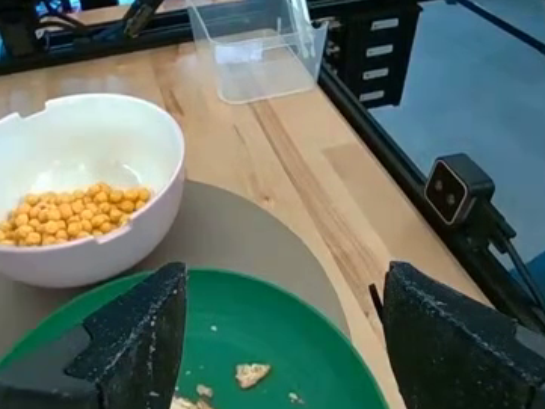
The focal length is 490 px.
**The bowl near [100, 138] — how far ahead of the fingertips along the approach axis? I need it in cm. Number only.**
33.9

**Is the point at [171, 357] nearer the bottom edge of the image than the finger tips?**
yes

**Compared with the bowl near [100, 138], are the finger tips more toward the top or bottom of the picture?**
bottom

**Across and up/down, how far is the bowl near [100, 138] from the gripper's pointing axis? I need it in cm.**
13.3 left / 4.7 down

